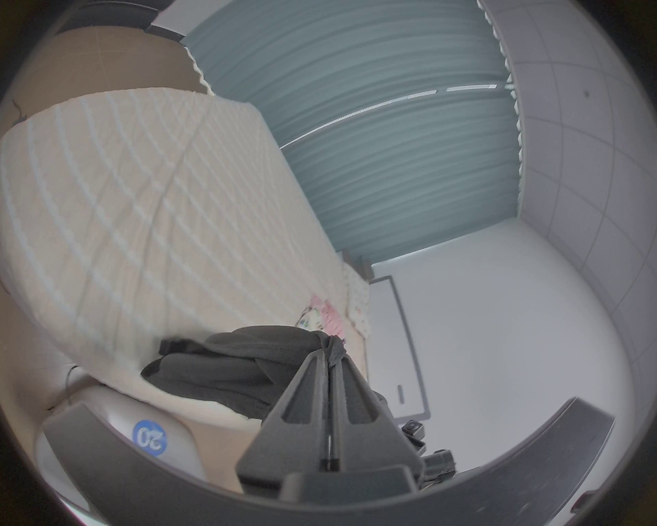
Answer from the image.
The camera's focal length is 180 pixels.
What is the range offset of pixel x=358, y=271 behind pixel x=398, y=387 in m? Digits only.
1.034
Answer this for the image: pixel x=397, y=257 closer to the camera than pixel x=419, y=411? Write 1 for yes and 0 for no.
0
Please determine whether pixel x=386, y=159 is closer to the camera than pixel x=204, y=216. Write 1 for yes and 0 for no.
0
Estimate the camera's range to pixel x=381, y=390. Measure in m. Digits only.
1.168
